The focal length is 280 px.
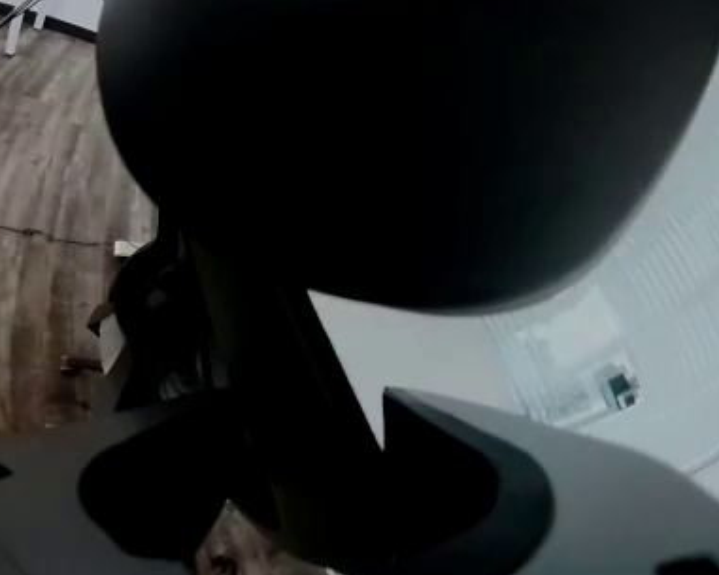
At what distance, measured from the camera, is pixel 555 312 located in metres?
0.588

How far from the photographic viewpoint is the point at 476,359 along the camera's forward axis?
0.588 m

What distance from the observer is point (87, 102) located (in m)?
0.955

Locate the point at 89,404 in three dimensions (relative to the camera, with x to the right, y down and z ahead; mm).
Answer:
(-806, 389, 630)

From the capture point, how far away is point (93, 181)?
88.3 centimetres

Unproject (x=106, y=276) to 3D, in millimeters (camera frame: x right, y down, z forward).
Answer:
(-929, -19, 821)

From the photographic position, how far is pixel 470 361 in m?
0.569

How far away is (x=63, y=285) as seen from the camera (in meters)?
0.686

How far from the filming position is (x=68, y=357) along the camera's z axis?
2.071ft

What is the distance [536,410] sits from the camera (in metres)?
0.587

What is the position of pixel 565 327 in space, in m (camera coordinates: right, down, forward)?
(0.455, 0.095, 0.573)

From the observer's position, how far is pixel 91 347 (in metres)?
0.701
